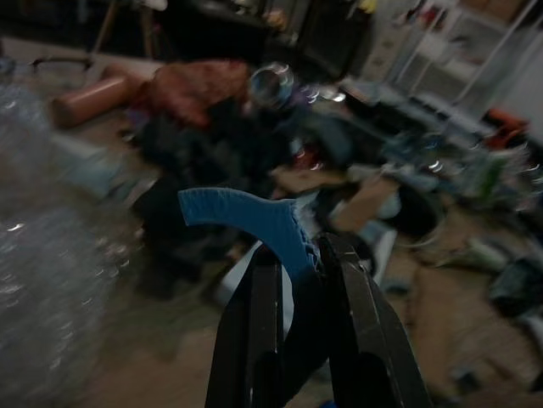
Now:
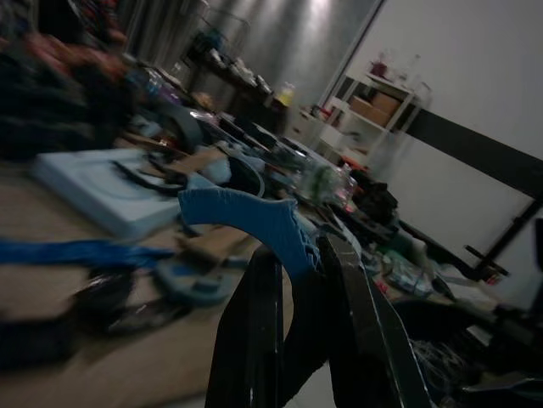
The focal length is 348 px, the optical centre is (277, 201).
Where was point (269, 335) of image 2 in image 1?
on the gripper
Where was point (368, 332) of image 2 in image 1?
on the gripper
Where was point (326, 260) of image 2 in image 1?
on the gripper
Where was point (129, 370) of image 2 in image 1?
out of view
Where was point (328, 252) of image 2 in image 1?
on the gripper
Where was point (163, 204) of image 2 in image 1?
hidden
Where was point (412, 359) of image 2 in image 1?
on the gripper
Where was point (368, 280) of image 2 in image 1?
on the gripper
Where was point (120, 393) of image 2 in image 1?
out of view
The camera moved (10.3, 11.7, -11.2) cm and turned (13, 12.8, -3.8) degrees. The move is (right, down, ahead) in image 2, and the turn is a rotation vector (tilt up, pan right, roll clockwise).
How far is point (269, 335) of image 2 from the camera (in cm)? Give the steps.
In image 1: it moves with the camera, so can't triangulate
Estimated depth ≈ 6.8 cm
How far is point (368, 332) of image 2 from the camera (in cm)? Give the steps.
In image 1: it moves with the camera, so can't triangulate
Estimated depth ≈ 6.6 cm
